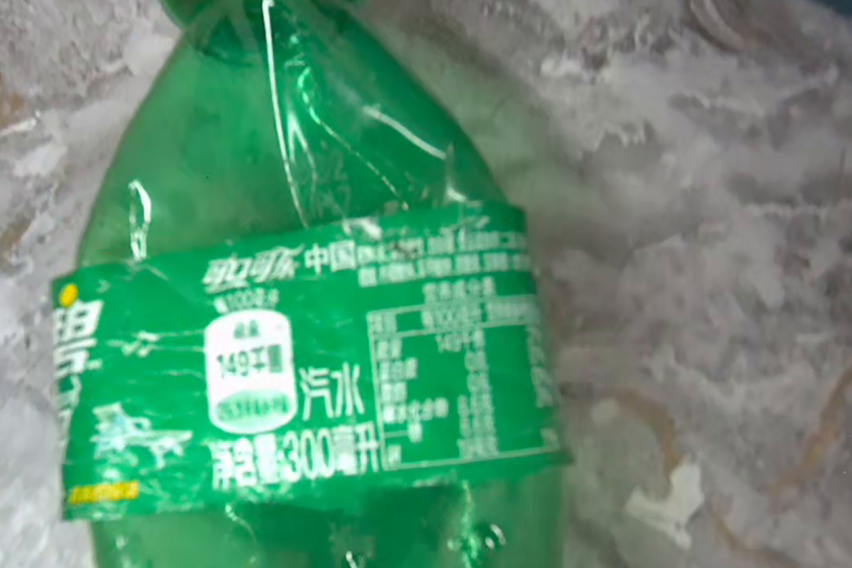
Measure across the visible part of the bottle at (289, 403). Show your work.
Physical size ≈ 6.1 cm
Endpoints: (61, 415), (552, 390)
Size in pixels = √((552 − 61)² + (415 − 390)²) = 492 px
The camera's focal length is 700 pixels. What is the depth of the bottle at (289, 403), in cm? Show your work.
Distance from the camera = focal length × physical size / size in pixels = 700 × 6.1 / 492 = 8.7 cm
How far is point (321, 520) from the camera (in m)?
0.081
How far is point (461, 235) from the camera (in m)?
0.084
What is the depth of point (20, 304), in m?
0.144
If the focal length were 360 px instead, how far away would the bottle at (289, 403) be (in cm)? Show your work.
Distance from the camera = focal length × physical size / size in pixels = 360 × 6.1 / 492 = 4.5 cm
